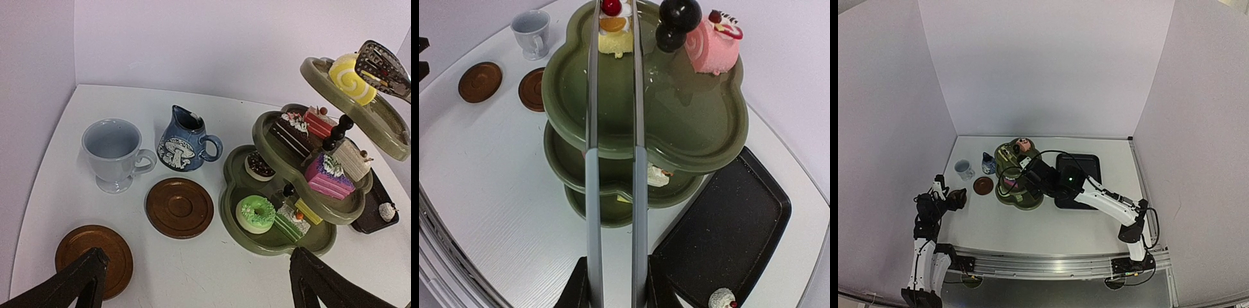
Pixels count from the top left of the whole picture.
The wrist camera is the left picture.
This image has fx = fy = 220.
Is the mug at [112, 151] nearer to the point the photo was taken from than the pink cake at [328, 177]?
no
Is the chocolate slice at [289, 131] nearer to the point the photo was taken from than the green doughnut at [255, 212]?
yes
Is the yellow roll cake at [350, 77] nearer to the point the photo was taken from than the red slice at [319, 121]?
yes
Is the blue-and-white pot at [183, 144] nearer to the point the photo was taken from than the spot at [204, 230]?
no
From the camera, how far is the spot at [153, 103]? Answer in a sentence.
Looking through the camera, the spot at [153, 103] is about 0.537 metres away.
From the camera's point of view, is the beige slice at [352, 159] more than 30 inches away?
no
